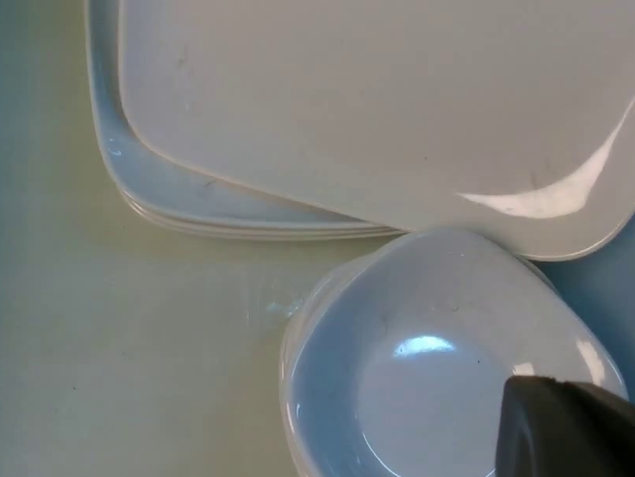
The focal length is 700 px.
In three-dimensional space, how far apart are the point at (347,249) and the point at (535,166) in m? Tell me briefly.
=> Roughly 0.104 m.
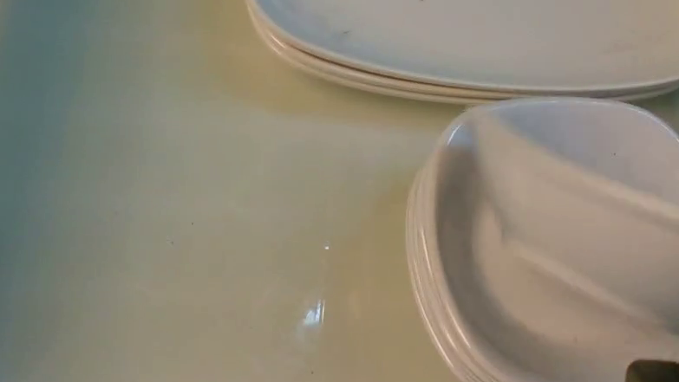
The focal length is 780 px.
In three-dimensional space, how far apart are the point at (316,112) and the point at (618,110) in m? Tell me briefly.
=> Roughly 0.137 m.
